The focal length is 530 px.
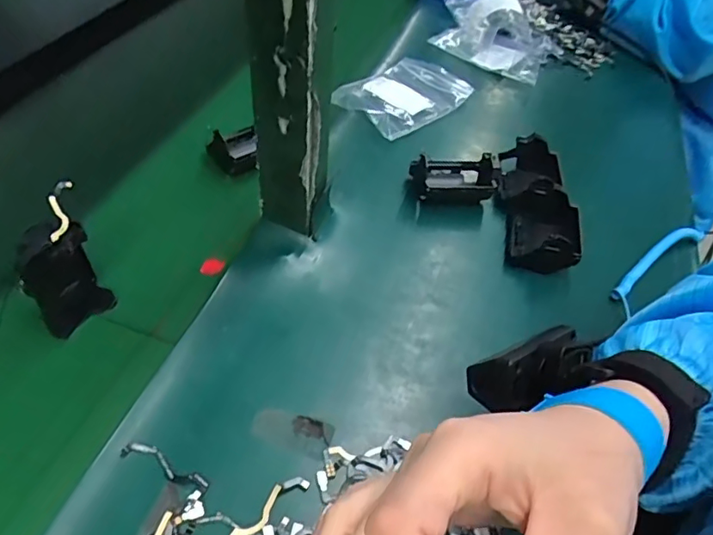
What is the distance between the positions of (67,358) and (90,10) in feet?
2.068

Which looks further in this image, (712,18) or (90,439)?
(712,18)

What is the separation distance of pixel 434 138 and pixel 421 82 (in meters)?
0.124

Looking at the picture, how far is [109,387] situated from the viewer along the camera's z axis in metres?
0.349

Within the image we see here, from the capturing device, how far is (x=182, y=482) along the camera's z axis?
0.298 m

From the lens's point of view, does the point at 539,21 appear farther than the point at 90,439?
Yes

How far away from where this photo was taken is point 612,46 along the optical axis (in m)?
0.735

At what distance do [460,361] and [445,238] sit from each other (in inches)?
4.87

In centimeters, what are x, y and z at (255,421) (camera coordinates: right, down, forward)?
(-6.2, 9.4, 32.7)

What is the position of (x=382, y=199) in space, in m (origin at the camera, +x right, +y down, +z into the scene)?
(0.023, -0.061, 0.483)

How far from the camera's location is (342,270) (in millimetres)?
418

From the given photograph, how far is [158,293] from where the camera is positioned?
386 mm

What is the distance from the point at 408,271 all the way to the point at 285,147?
0.460ft

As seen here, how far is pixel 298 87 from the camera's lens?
329 millimetres

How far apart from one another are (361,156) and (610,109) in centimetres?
42.5

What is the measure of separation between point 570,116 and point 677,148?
0.250m

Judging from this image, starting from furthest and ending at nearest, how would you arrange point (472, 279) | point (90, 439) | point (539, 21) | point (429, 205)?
point (539, 21) → point (429, 205) → point (472, 279) → point (90, 439)

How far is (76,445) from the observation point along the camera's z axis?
1.100ft

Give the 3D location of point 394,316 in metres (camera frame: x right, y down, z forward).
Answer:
(0.028, 0.036, 0.392)

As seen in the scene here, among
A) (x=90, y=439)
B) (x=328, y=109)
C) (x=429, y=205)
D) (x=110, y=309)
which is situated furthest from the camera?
(x=328, y=109)

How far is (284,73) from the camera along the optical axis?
0.325 metres

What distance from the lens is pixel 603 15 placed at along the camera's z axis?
29.30 inches
